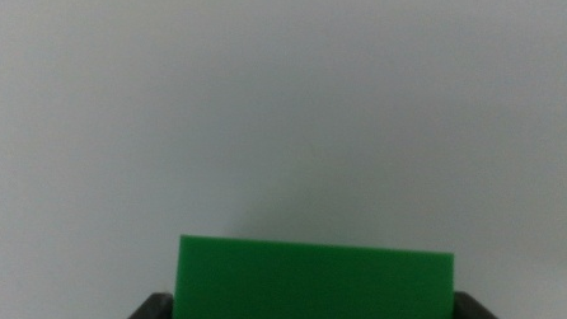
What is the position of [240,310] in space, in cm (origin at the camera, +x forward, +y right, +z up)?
(10.0, -0.8, -2.7)

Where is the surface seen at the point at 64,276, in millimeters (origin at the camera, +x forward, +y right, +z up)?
(151, -58, -31)

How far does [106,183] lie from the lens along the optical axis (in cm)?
15.6

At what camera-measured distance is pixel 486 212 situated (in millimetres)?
161

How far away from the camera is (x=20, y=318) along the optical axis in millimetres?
148

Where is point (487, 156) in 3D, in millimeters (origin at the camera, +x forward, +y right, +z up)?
(164, 57, 1)

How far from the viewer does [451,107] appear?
165 mm

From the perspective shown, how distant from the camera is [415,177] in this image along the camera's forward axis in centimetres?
16.1

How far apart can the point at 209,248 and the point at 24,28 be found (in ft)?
0.33

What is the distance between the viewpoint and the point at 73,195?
155mm

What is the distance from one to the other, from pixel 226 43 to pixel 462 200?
0.261 ft

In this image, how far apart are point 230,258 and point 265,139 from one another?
0.06m

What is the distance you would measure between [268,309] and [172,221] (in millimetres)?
62

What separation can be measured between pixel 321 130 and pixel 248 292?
0.231 ft

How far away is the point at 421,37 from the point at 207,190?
0.07 m

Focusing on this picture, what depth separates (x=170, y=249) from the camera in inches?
6.04

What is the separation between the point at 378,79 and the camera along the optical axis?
16.6cm

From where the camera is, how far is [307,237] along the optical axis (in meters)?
0.16
